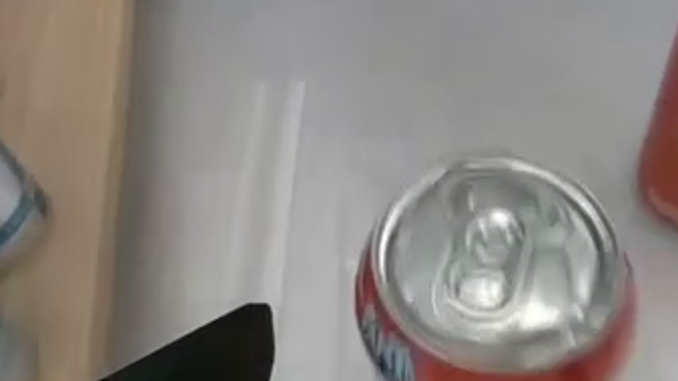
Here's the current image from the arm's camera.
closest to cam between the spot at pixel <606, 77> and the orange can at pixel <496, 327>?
orange can at pixel <496, 327>

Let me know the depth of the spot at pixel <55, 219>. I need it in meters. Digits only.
0.264

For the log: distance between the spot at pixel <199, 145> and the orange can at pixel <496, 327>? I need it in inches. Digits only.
9.6

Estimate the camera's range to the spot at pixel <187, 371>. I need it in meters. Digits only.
0.080

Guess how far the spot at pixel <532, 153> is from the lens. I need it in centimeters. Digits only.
30.2

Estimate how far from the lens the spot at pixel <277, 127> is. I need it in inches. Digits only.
13.3

